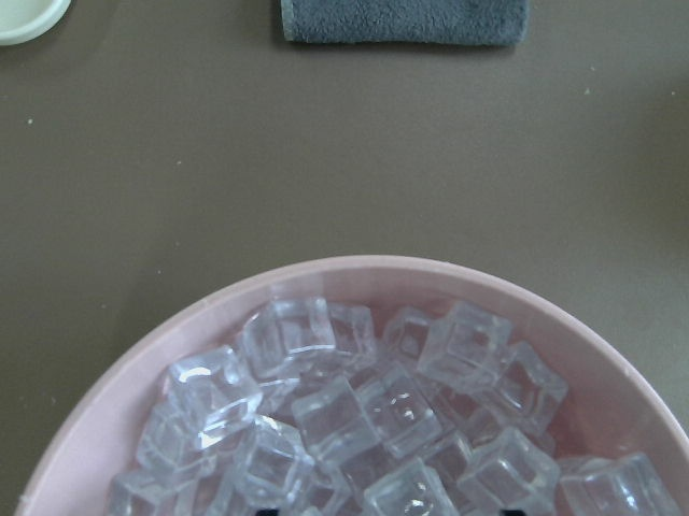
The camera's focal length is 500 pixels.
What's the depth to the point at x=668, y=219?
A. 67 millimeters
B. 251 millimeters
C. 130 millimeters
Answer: B
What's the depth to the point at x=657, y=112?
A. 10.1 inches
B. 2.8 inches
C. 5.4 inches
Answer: A
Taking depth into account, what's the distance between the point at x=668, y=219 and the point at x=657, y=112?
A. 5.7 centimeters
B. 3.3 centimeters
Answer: A
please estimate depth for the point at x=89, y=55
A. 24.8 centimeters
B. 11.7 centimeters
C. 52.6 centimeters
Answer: A
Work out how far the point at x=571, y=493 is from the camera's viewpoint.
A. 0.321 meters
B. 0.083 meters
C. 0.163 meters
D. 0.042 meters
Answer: C
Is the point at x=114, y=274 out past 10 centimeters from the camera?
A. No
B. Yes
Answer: B
